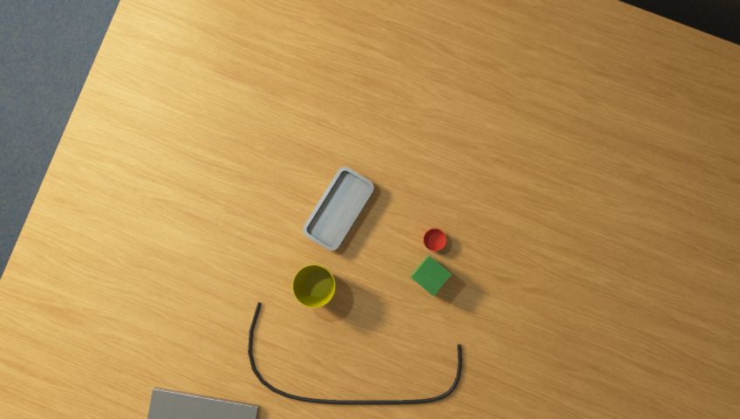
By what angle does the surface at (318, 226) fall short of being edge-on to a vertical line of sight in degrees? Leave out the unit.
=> 90
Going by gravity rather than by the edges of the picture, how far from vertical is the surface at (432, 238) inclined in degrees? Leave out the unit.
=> 90
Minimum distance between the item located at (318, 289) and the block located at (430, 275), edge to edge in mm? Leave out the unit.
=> 115
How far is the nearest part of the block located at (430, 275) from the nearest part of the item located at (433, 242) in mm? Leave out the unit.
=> 8
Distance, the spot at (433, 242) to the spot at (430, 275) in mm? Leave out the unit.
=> 64
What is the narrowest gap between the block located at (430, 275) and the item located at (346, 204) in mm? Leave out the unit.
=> 119
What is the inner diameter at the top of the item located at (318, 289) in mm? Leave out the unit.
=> 62
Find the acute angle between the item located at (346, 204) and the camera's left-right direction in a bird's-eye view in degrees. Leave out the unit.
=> 58
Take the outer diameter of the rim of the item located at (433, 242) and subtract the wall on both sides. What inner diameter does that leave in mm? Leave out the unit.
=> 34
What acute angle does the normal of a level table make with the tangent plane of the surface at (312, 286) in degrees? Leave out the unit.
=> 90
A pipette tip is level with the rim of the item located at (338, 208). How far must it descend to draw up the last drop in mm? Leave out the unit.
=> 16
